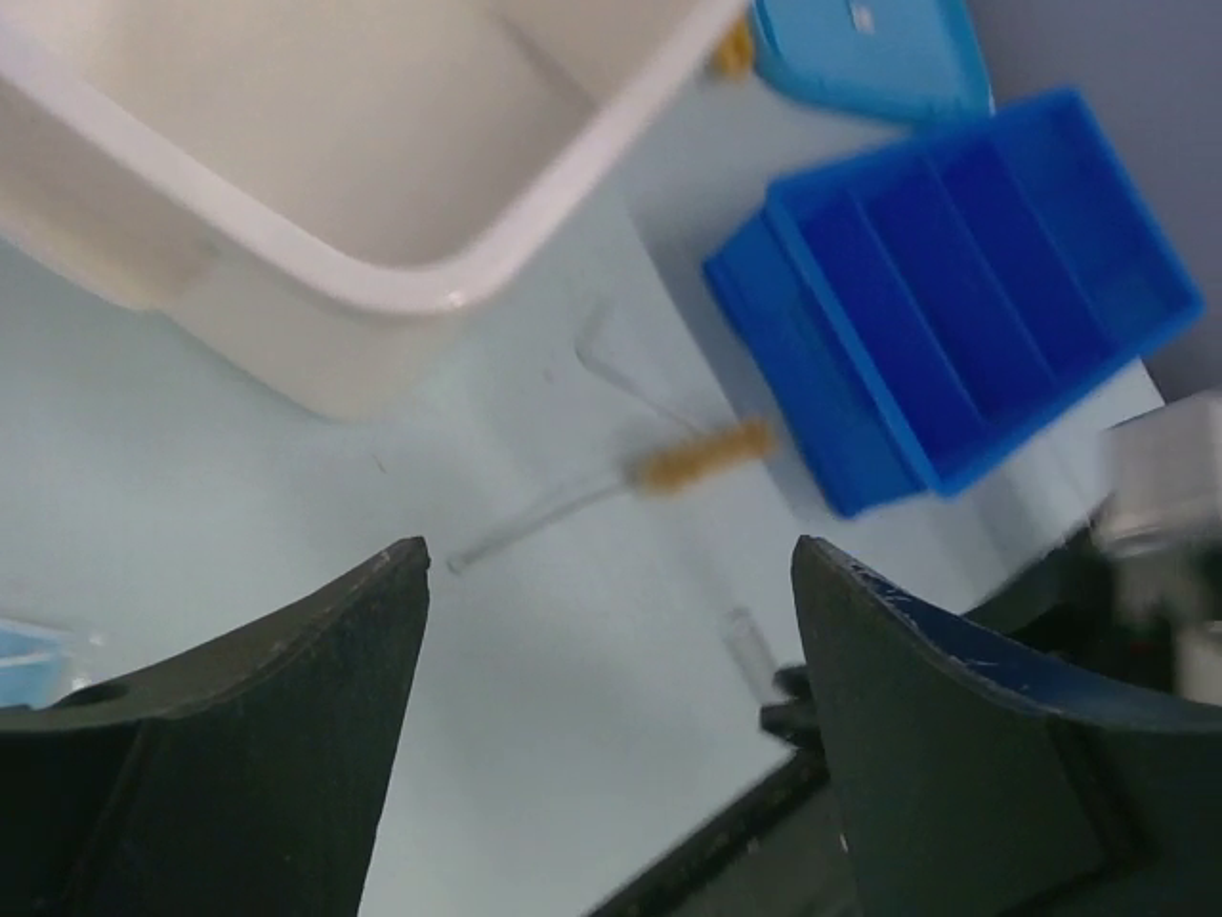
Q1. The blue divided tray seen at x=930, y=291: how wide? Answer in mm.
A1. 191 mm

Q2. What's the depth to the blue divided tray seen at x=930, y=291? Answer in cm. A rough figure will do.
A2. 53 cm

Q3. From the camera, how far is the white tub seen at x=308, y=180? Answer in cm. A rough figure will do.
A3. 39 cm

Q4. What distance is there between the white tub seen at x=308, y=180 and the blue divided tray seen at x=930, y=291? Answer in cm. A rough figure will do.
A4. 41 cm

